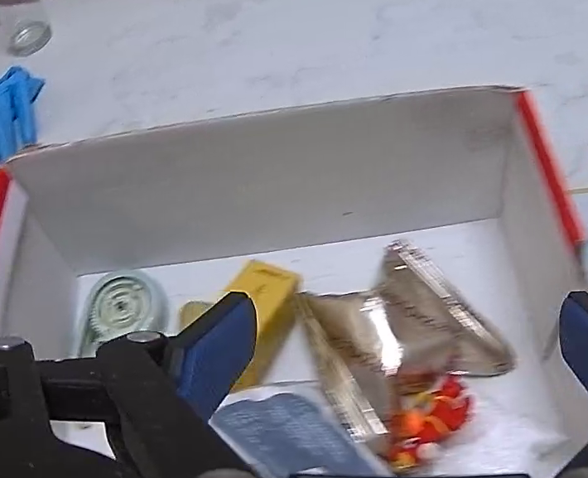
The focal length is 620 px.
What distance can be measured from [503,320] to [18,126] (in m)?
0.399

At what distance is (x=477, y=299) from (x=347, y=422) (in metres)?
0.107

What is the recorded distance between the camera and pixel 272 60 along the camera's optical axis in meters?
0.488

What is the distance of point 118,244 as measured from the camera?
1.209ft

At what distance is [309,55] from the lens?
485mm

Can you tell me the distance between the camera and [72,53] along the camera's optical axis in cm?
53.9

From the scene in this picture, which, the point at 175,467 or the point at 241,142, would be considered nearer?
the point at 175,467

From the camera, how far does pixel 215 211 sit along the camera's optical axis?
13.78 inches

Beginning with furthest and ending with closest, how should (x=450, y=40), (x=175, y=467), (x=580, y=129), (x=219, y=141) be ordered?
(x=450, y=40)
(x=580, y=129)
(x=219, y=141)
(x=175, y=467)

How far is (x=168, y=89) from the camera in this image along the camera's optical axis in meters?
0.487

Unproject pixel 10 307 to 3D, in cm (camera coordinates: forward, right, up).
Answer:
(29.5, -14.7, -3.9)

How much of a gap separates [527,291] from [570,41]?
0.821 ft

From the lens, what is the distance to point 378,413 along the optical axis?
0.287 m

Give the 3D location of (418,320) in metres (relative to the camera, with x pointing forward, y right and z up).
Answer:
(0.298, 0.060, -0.040)

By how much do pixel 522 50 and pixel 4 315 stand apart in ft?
1.353

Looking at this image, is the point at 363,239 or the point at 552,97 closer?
the point at 363,239

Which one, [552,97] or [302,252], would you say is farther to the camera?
[552,97]

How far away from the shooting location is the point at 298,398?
0.298 meters

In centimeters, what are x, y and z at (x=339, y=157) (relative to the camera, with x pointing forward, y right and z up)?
(32.1, 2.4, 4.2)

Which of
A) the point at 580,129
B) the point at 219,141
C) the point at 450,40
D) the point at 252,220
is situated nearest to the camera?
the point at 219,141

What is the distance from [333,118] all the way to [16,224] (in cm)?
17.8

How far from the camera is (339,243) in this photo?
377 mm

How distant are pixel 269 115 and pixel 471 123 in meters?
0.102
